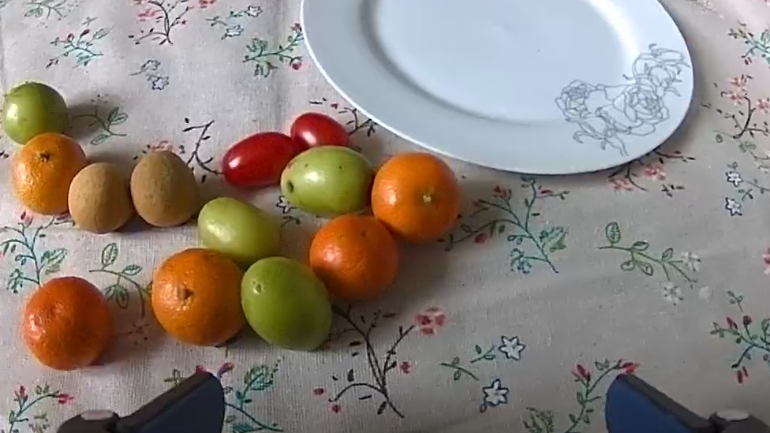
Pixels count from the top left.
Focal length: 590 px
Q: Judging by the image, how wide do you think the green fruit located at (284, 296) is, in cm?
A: 3.0 cm
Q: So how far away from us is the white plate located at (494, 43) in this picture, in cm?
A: 28.5 cm
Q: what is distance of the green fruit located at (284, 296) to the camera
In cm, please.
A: 17.6 cm
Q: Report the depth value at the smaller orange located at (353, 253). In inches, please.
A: 7.6 in
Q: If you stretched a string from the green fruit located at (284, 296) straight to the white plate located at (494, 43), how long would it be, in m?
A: 0.179 m
